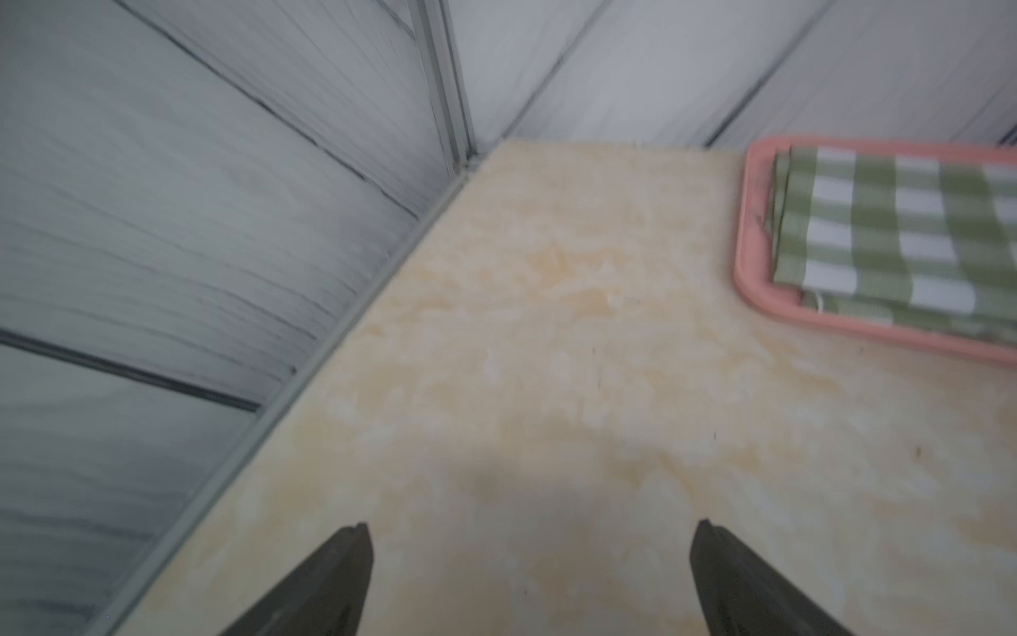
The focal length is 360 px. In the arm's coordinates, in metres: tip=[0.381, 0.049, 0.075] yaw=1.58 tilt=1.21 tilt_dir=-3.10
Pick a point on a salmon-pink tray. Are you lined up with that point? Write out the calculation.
Salmon-pink tray: pixel (746, 248)
Spot straight below the gripper: (533, 588)
Error right in the picture ~ 0.149 m
Error up in the picture ~ 0.173 m
Picture right, in the arm's axes = (cos(yaw), sin(yaw)) = (cos(1.58), sin(1.58)) = (-0.009, 1.000)
Picture up, in the arm's axes = (-sin(yaw), cos(yaw)) = (-1.000, -0.009)
Move = error right * picture right + error up * picture up = 0.149 * (-0.009, 1.000) + 0.173 * (-1.000, -0.009) = (-0.174, 0.147) m
Goal = tip + move = (0.381, 0.049) + (-0.174, 0.147) = (0.207, 0.196) m
Length of the move = sqrt((-0.174)**2 + 0.147**2) = 0.228 m
Lined up (within 0.02 m)? 0.228 >= 0.02, so no
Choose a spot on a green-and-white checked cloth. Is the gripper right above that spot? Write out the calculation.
Green-and-white checked cloth: pixel (891, 231)
Spot straight below the gripper: (533, 588)
Error right in the picture ~ 0.236 m
Error up in the picture ~ 0.172 m
Picture right, in the arm's axes = (cos(yaw), sin(yaw)) = (cos(1.58), sin(1.58)) = (-0.009, 1.000)
Picture up, in the arm's axes = (-sin(yaw), cos(yaw)) = (-1.000, -0.009)
Move = error right * picture right + error up * picture up = 0.236 * (-0.009, 1.000) + 0.172 * (-1.000, -0.009) = (-0.174, 0.234) m
Goal = tip + move = (0.381, 0.049) + (-0.174, 0.234) = (0.207, 0.283) m
Length of the move = sqrt((-0.174)**2 + 0.234**2) = 0.292 m
Lined up (within 0.02 m)? 0.292 >= 0.02, so no
